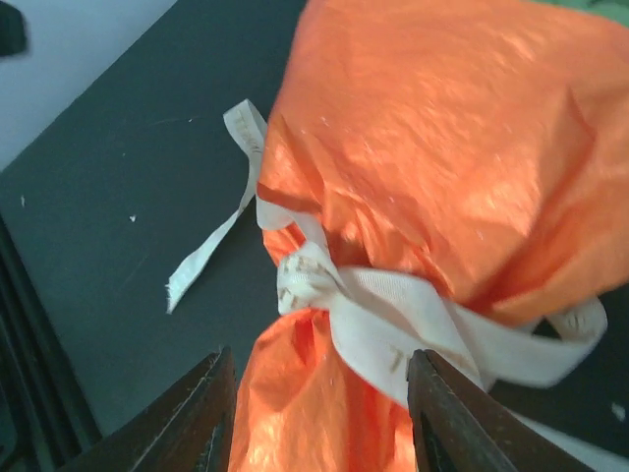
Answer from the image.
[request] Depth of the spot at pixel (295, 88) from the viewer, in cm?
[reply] 22.4 centimeters.
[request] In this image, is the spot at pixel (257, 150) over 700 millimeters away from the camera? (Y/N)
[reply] N.
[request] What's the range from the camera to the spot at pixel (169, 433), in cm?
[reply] 6.0 centimeters.
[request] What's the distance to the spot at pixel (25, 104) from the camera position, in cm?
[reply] 51.2 centimeters.
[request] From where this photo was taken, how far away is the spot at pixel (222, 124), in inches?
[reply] 14.3 inches.
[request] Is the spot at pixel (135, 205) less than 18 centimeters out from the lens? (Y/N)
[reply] N.
